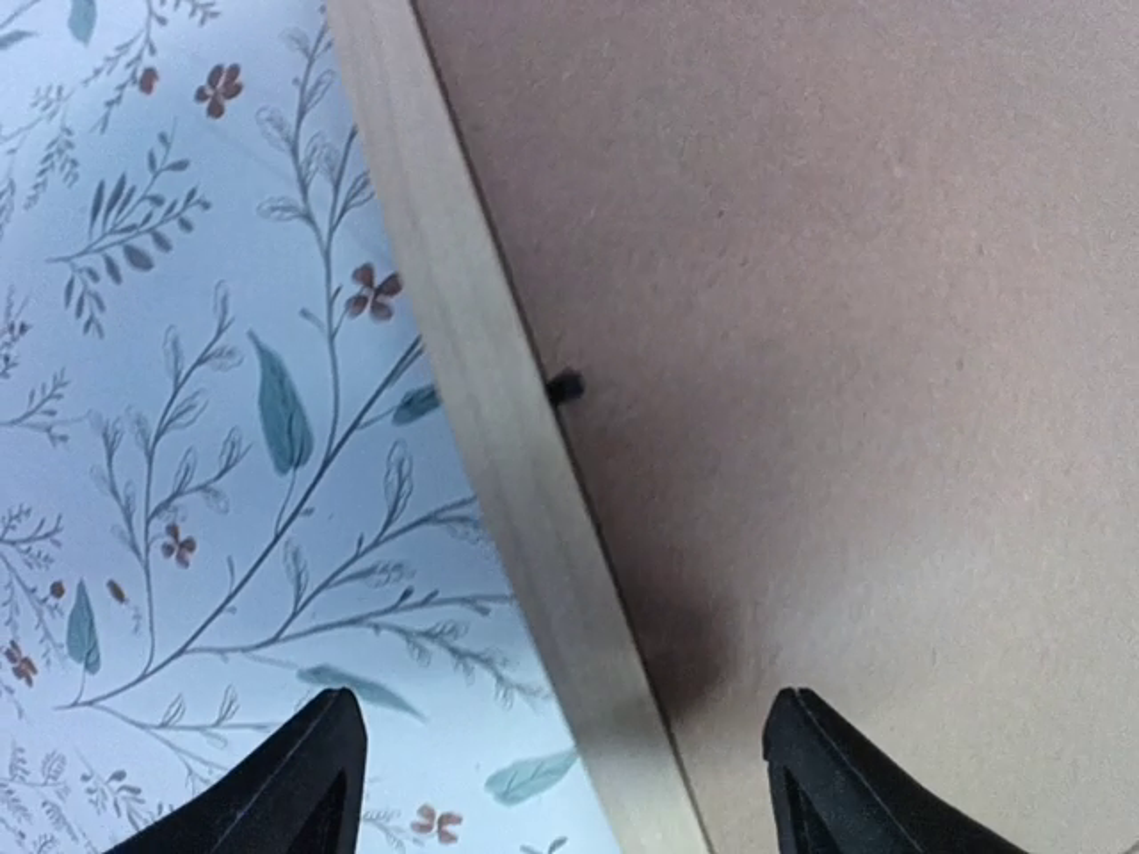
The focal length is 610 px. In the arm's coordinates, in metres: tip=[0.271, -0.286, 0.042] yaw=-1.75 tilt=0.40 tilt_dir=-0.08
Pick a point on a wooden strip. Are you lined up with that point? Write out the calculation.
Wooden strip: pixel (488, 378)
Spot straight below the gripper: (569, 684)
Error right in the picture ~ -0.015 m
Error up in the picture ~ 0.058 m
Picture right, in the arm's axes = (cos(yaw), sin(yaw)) = (cos(-1.75), sin(-1.75)) = (-0.178, -0.984)
Picture up, in the arm's axes = (-sin(yaw), cos(yaw)) = (0.984, -0.178)
Move = error right * picture right + error up * picture up = -0.015 * (-0.178, -0.984) + 0.058 * (0.984, -0.178) = (0.060, 0.004) m
Goal = tip + move = (0.271, -0.286) + (0.060, 0.004) = (0.331, -0.282) m
Length of the move = sqrt(0.060**2 + 0.004**2) = 0.060 m
Lined up (within 0.02 m)? 0.060 >= 0.02, so no
